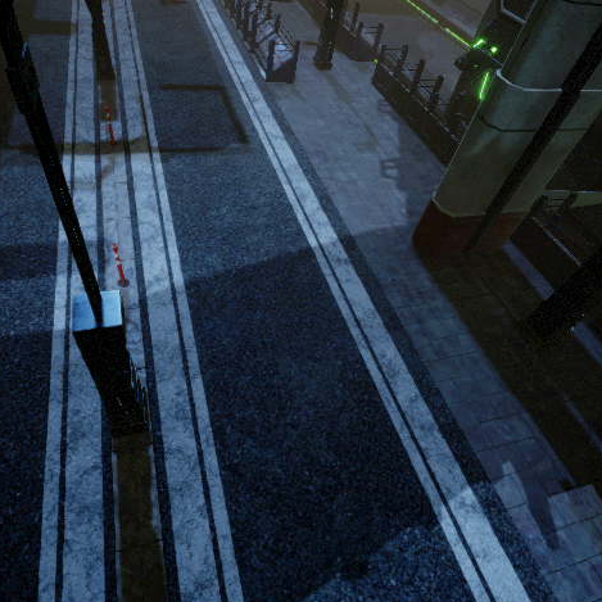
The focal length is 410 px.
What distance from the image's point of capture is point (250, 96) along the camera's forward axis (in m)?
13.1

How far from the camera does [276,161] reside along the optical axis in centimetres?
1093

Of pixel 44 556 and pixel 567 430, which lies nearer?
pixel 44 556

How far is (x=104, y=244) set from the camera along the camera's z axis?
7.93 metres

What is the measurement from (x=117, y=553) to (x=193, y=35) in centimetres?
1712

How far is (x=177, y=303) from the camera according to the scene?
24.1 feet

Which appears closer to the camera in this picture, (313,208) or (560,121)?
(560,121)

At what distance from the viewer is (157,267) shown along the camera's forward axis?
782 centimetres

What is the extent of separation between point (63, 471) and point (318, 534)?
3.49 meters

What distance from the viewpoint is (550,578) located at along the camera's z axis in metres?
5.57

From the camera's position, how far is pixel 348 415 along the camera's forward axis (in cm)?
655

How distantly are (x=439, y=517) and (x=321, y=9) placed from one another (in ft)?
65.8

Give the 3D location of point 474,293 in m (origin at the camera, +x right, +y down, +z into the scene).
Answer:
(3.62, -0.15, 8.91)

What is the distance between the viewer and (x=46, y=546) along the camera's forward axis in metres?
4.69

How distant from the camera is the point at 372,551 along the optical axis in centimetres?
536

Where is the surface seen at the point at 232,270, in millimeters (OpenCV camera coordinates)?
(-1379, -604, 8128)

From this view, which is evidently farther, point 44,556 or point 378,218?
point 378,218

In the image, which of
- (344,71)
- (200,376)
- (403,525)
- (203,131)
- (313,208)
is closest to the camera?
(403,525)

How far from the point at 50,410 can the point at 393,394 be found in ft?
17.4

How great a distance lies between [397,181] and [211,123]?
17.9ft

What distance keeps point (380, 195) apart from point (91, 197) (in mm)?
6895

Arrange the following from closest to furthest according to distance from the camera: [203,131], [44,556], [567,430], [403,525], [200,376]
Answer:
[44,556] → [403,525] → [200,376] → [567,430] → [203,131]

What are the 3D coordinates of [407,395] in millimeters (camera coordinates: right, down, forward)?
(1761, 1602, 6981)
